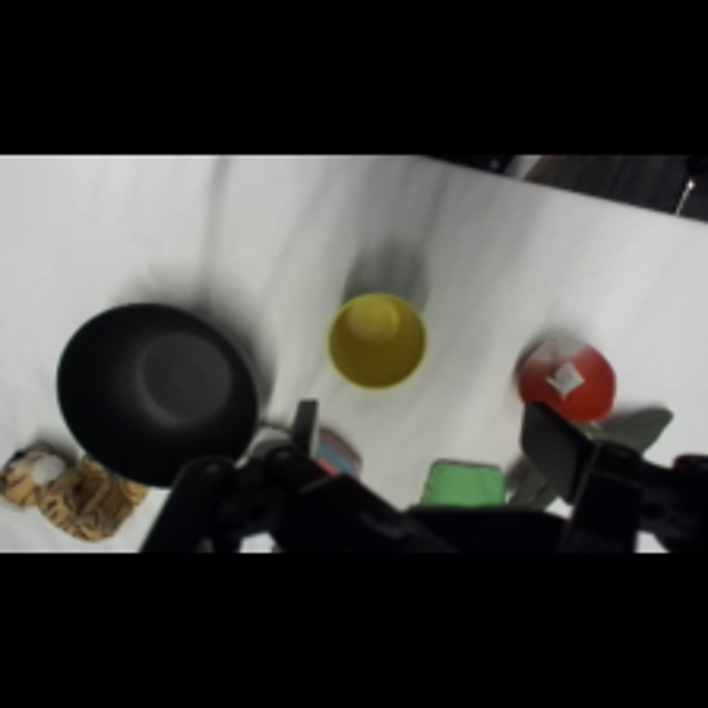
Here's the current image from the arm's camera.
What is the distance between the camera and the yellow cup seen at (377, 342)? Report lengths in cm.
The camera is 37.7 cm from the yellow cup seen at (377, 342).
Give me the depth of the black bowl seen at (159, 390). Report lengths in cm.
Close to 39.3 cm.
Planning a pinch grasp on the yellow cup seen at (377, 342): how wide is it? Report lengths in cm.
Best guess: 8.5 cm.
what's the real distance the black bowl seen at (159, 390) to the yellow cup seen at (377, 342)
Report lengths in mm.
My estimate is 229 mm.
